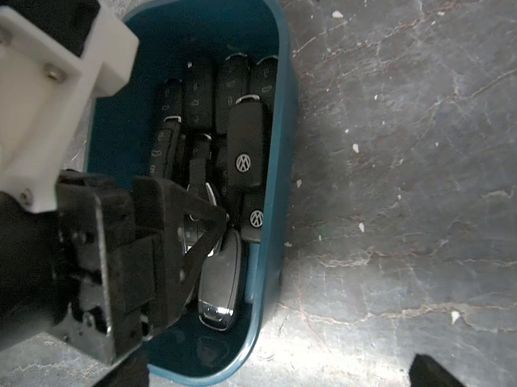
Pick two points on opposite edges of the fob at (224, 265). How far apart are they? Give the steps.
Real size ≈ 7.8 cm
Endpoints: (213, 328), (231, 228)
Apparent size = √((231 - 213)² + (328 - 228)²) = 102 px
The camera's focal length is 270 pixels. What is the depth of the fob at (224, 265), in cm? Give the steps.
Distance = focal length · real size / apparent size = 270 · 7.8 / 102 = 20.6 cm
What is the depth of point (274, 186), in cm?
15.8
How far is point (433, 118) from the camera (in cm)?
19.0
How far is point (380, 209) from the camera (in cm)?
19.8
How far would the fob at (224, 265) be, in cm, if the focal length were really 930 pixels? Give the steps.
Distance = focal length · real size / apparent size = 930 · 7.8 / 102 = 71.1 cm
